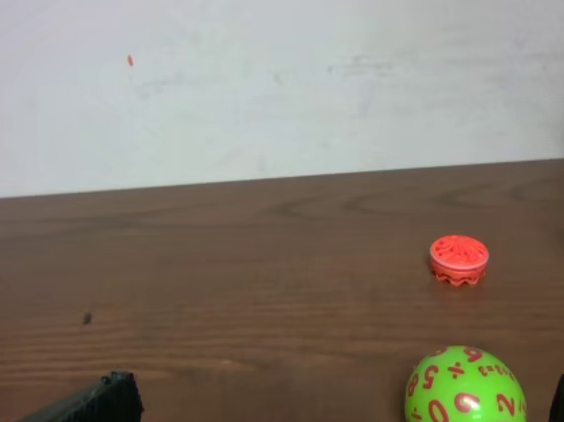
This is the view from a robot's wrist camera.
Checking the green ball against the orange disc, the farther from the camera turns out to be the orange disc.
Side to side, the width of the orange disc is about 49 millimetres.
